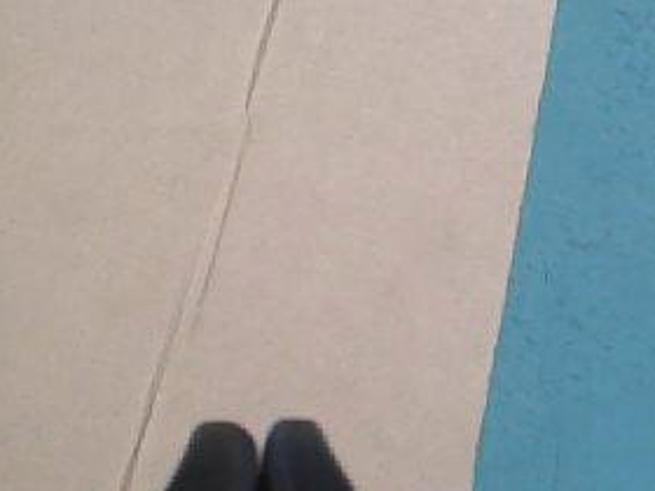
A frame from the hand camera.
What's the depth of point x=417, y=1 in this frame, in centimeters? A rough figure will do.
43cm
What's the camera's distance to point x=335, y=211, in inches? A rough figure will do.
15in
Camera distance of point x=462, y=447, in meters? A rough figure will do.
0.36m
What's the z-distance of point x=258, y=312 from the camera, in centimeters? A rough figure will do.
37cm
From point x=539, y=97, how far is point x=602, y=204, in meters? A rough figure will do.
0.05m
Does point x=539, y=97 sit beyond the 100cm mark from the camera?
nope
